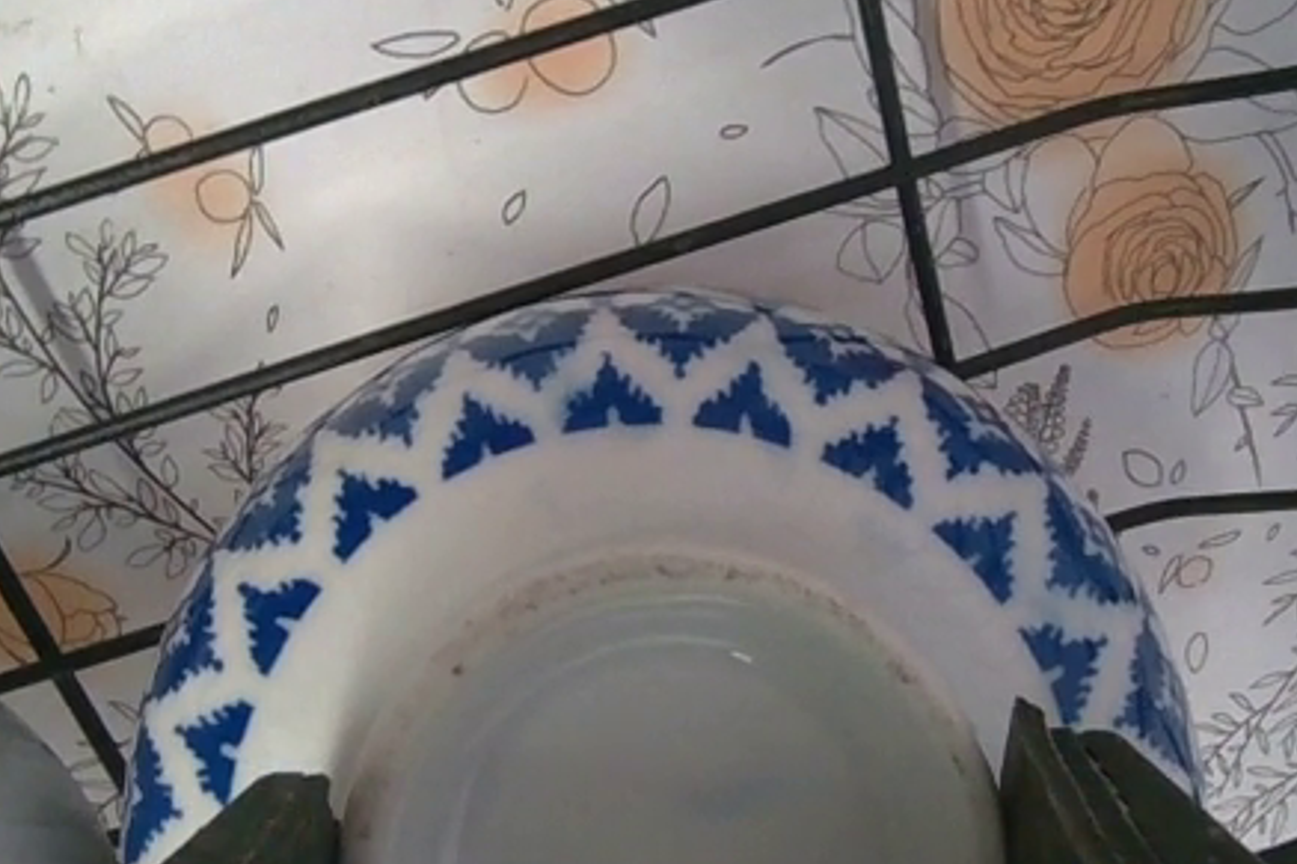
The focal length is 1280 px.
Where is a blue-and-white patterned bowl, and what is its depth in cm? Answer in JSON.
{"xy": [624, 440], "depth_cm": 10.8}
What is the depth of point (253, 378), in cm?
16.7
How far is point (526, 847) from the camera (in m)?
0.092
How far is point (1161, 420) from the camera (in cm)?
19.2
